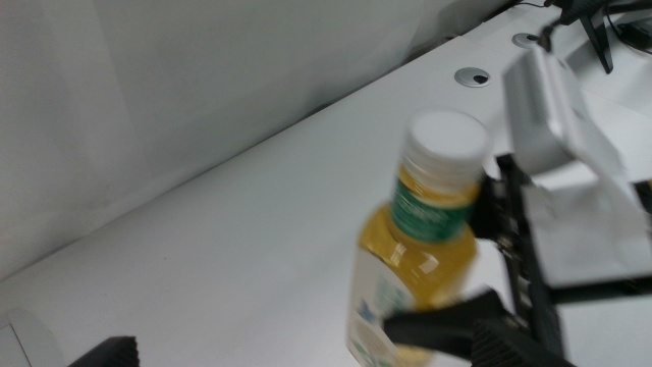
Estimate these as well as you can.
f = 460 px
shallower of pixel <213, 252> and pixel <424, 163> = Pixel <424, 163>.
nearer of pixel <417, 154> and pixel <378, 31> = Pixel <417, 154>.
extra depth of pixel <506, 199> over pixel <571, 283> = 44 millimeters.
